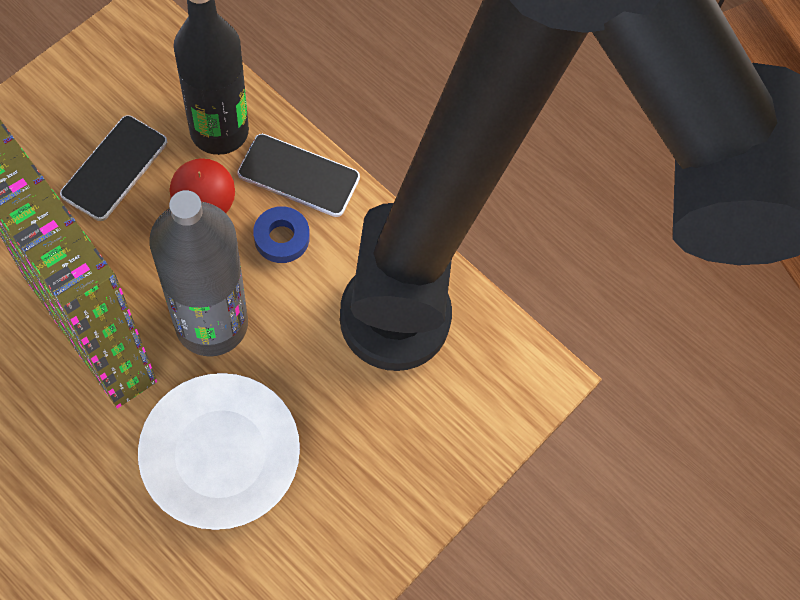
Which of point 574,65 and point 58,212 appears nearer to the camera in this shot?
point 58,212

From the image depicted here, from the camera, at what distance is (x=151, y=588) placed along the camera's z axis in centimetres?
129.0

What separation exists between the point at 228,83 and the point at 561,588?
1265 mm

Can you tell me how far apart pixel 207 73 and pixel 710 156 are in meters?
0.692

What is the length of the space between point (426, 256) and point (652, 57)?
1.424ft

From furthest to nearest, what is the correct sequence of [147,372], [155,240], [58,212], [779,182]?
[147,372], [155,240], [58,212], [779,182]

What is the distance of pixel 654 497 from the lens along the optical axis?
7.508 feet

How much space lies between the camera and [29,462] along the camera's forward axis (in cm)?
133.4

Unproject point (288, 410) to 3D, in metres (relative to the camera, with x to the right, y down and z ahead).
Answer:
(-0.129, 0.127, 1.354)

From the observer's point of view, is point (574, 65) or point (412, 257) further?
point (574, 65)

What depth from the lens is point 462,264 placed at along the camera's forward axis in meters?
1.464

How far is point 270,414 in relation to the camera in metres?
1.360

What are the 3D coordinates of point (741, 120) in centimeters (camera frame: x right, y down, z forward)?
(23.1, -12.2, 79.6)

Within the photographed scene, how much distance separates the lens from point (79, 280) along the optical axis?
1.083 meters

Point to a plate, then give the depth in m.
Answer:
(218,451), 1.349 m

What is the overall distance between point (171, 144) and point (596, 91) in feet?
4.518

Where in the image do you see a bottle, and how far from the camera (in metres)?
[200,274], 1.180 metres

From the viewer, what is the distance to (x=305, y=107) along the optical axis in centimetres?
256.8

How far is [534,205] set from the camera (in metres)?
2.515
